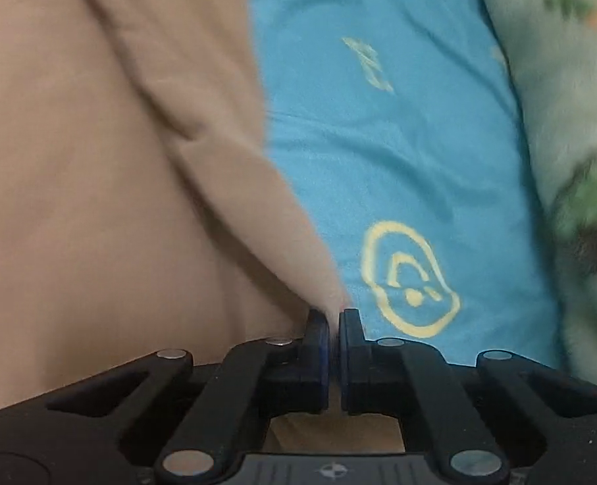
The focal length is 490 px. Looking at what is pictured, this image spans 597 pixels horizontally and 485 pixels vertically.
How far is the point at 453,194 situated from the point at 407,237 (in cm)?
6.6

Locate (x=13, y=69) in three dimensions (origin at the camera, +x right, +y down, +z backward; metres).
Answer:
(-0.146, -0.084, -0.207)

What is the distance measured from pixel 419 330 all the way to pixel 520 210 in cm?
15.4

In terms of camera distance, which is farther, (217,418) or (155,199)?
(155,199)

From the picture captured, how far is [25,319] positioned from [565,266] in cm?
33.7

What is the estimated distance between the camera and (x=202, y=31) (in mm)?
259

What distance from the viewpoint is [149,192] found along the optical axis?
0.219 metres

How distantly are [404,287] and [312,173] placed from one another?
0.083 metres

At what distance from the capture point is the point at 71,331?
184 mm

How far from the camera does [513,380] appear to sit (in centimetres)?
8.4

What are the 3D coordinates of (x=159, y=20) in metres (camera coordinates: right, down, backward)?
(-0.079, -0.122, -0.246)

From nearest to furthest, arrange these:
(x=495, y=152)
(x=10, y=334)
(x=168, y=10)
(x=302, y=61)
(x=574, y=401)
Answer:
(x=574, y=401), (x=10, y=334), (x=168, y=10), (x=302, y=61), (x=495, y=152)

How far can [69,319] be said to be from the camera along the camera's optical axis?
185mm

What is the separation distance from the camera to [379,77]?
0.359 m

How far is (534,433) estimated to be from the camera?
6.8 cm

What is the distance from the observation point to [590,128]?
308mm

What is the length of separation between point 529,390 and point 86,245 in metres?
0.181

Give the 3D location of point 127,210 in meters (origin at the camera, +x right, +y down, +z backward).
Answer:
(-0.077, -0.013, -0.213)

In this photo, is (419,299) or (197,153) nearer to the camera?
(197,153)

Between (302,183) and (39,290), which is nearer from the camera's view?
(39,290)

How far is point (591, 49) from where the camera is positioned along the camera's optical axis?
1.054 feet

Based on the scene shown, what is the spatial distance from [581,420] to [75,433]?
0.079m

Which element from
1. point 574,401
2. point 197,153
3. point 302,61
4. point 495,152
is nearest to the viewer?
point 574,401
